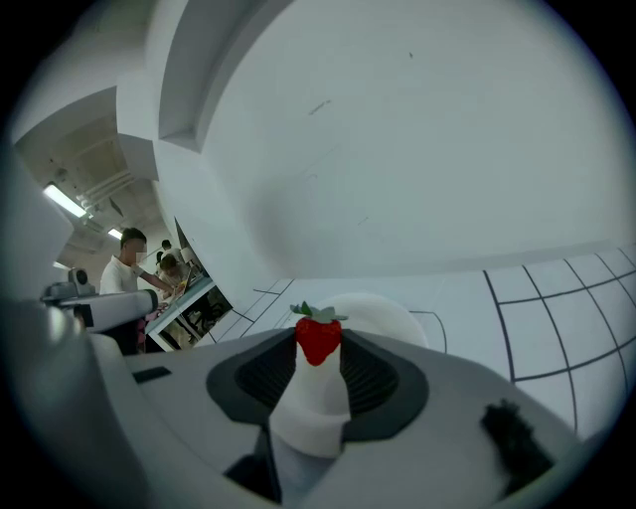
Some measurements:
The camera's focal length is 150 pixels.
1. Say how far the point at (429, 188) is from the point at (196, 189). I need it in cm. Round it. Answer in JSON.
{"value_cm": 78}
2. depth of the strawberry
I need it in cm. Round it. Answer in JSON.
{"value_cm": 10}
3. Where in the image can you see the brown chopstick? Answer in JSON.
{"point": null}
